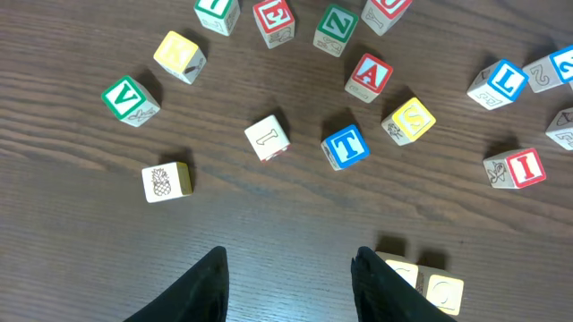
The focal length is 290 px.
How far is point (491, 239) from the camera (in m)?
0.28
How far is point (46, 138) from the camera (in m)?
0.28
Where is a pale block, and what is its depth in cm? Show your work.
Location: (265, 134)
Endpoints: (258, 122), (277, 154)
Size in pixels = √((277 - 258)² + (154 - 122)²) = 37 px
Physical size ≈ 3.3 cm
Distance = focal length × physical size / size in pixels = 290 × 3.3 / 37 = 25.9 cm
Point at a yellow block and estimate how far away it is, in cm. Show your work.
Location: (175, 52)
Endpoints: (166, 67), (185, 37)
Size in pixels = √((185 - 166)² + (67 - 37)²) = 36 px
Physical size ≈ 3.1 cm
Distance = focal length × physical size / size in pixels = 290 × 3.1 / 36 = 25.0 cm
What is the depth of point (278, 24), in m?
0.26
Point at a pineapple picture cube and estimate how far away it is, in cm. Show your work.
Location: (166, 177)
Endpoints: (163, 165), (170, 199)
Size in pixels = √((170 - 163)² + (199 - 165)²) = 35 px
Physical size ≈ 3.0 cm
Distance = focal length × physical size / size in pixels = 290 × 3.0 / 35 = 24.9 cm
